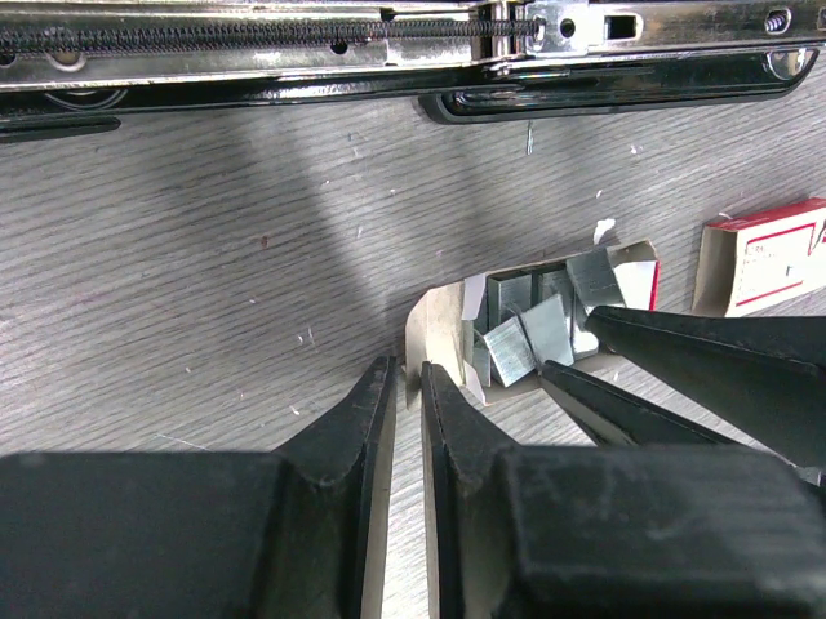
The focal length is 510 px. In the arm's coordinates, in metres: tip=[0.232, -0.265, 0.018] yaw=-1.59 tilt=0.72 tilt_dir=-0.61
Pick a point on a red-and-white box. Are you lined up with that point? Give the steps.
Red-and-white box: pixel (764, 258)
Spot straight below the gripper: (399, 364)
Gap right in the image ≈ 0.147 m
Gap up in the image ≈ 0.024 m
Image right, in the arm's axes = (cos(yaw), sin(yaw)) = (cos(-1.59), sin(-1.59)) = (-0.019, -1.000)
Image up, in the arm's axes = (-sin(yaw), cos(yaw)) = (1.000, -0.019)
Move = gap right × image right + gap up × image up = 0.147 × (-0.019, -1.000) + 0.024 × (1.000, -0.019) = (0.021, -0.147) m
New position = tip + move = (0.232, -0.265) + (0.021, -0.147) = (0.253, -0.412) m
Distance to move = √(0.021² + (-0.147)²) = 0.148 m
Lined up (within 0.02 m)? 0.148 ≥ 0.02, so no
